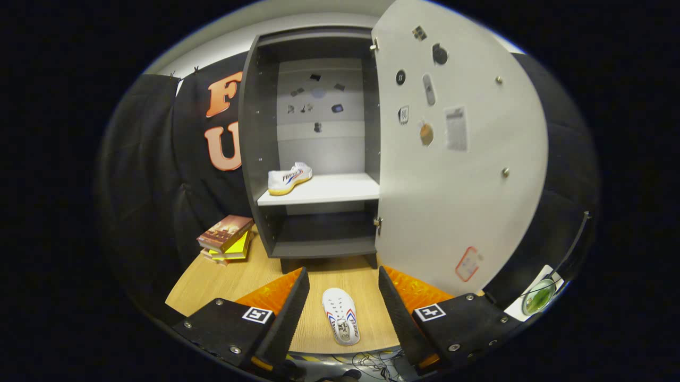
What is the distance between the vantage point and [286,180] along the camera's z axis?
44.1cm

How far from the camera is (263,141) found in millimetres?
459

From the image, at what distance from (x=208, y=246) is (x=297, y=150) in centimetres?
56.8

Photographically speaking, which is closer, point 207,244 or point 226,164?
point 207,244

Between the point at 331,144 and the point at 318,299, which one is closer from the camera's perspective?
the point at 318,299

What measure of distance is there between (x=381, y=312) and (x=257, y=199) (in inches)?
19.05

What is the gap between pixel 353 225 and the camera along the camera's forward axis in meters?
0.62

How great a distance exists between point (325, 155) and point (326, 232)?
33.4cm

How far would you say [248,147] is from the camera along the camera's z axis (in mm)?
365

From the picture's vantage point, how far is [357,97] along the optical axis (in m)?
0.56

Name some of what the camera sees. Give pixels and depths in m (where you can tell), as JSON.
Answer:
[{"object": "cabinet door", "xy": [457, 201]}, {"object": "white shelf", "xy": [329, 190], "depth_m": 0.483}, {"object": "shoe cabinet", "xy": [255, 158], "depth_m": 0.411}, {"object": "worktop", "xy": [213, 280], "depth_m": 0.422}]

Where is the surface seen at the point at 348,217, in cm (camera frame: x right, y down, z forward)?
(1.4, 8.8, 67.1)

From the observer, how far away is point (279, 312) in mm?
74

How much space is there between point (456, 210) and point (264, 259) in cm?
62.4

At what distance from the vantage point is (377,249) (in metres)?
0.47

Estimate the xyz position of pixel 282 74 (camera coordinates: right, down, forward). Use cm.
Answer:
(-24.4, -56.3, 48.3)

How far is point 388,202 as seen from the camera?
0.40 meters
